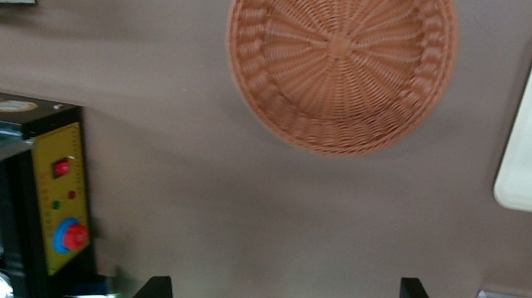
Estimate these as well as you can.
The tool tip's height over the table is 432 mm.
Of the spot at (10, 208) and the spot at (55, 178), the spot at (10, 208) is higher.
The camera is 565 mm above the table.
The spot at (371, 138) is 44 mm above the table.
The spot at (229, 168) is 0 mm above the table.
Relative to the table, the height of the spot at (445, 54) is 54 mm.
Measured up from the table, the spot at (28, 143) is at 120 mm.
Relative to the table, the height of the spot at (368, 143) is 49 mm.
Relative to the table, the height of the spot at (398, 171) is 0 mm.
